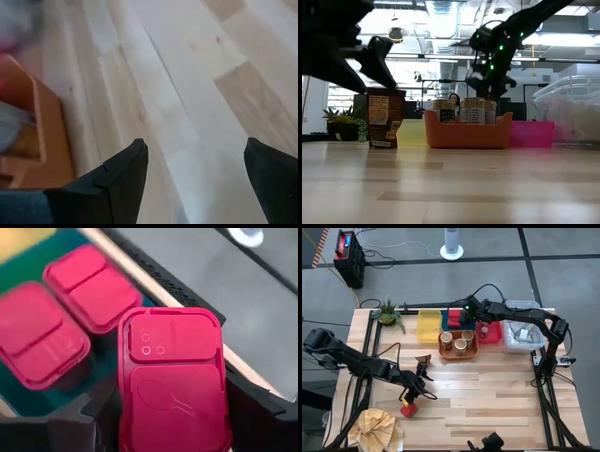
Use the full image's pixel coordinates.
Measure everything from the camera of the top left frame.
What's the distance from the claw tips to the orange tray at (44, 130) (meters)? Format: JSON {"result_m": 0.206}
